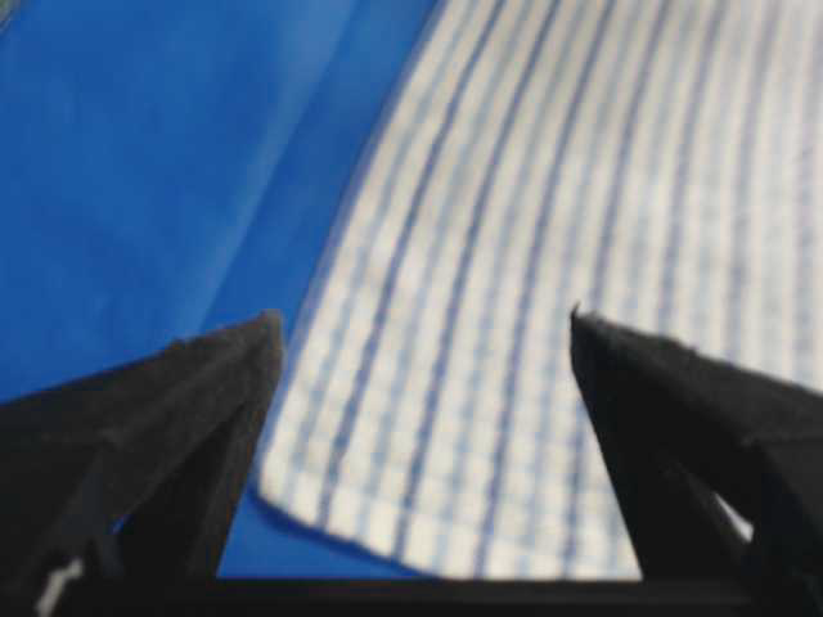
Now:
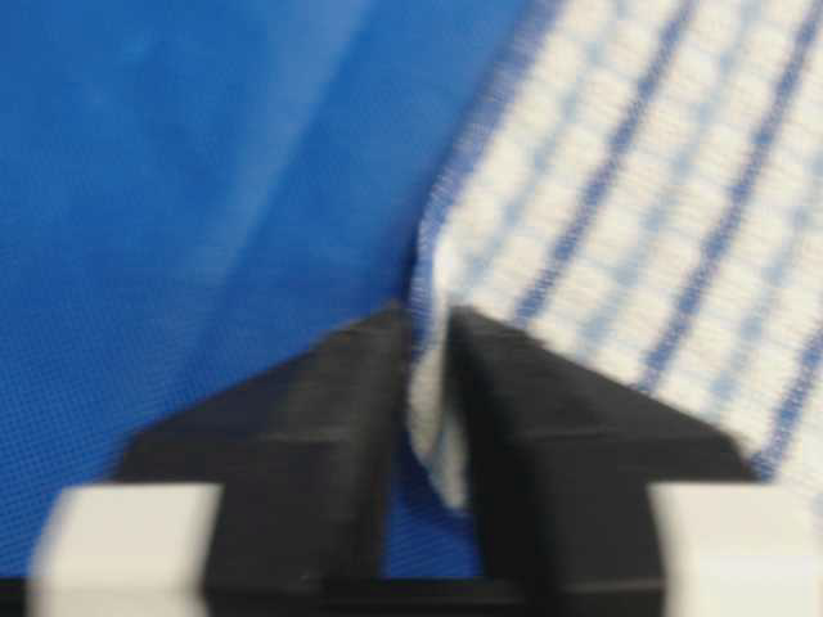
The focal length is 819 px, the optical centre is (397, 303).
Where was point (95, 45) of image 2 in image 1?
[84, 327]
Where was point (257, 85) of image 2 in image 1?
[170, 338]
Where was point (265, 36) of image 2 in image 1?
[173, 314]
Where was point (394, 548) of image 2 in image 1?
[249, 563]
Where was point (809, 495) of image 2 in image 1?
[477, 510]
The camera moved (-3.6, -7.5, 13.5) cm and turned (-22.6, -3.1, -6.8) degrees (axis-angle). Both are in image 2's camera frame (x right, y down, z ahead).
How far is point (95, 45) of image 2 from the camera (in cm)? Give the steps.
In image 1: (84, 327)
Lens distortion: small
Without the rotation = (84, 327) rotated by (22.6, 3.1, 6.8) degrees = (131, -45)
Disparity in y = -45 - 45 = -90 px
Pixels from centre = -45 - 303 = -348 px
Depth = (focal length * move down - pixels from centre * move ahead) / disparity = (819 * (-7.5) - (-348) * 13.5) / (-90) = (-6142.5 - (-4698)) / (-90) = -1444.5 / (-90) = 16.1 cm
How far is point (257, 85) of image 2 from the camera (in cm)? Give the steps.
In image 1: (170, 338)
Lens distortion: small
Without the rotation = (170, 338) rotated by (22.6, 3.1, 6.8) degrees = (221, -22)
Disparity in y = -22 - 85 = -107 px
Pixels from centre = -22 - 303 = -325 px
Depth = (focal length * move down - pixels from centre * move ahead) / disparity = (819 * (-7.5) - (-325) * 13.5) / (-107) = (-6142.5 - (-4387.5)) / (-107) = -1755 / (-107) = 16.4 cm
